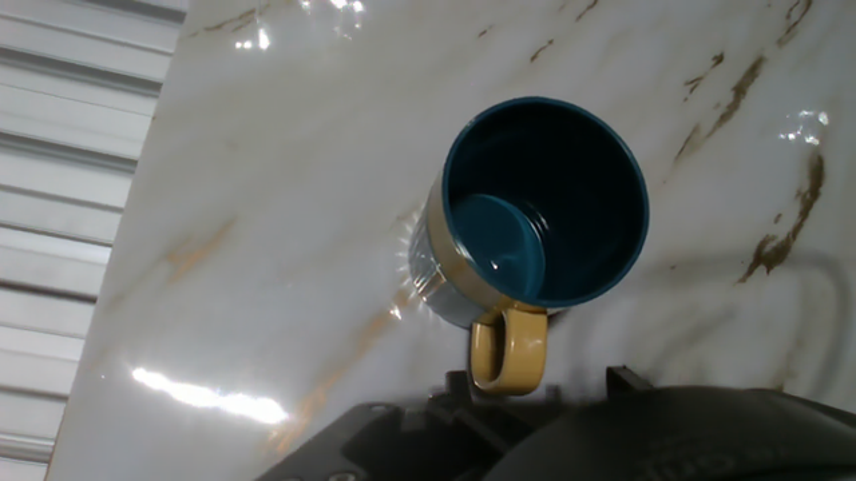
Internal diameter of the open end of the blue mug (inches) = 3
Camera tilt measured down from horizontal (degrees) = 72
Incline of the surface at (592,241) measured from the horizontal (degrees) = 86
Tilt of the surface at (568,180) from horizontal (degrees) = 86
